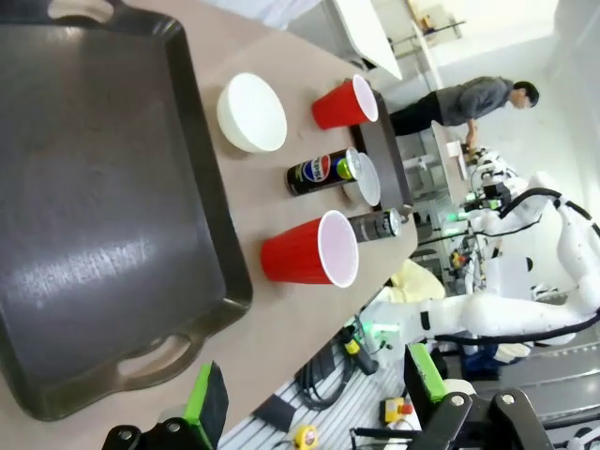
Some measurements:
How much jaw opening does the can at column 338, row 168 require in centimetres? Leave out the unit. 4.6
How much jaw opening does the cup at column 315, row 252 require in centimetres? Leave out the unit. 7.8
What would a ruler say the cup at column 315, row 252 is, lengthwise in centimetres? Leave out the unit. 12.8
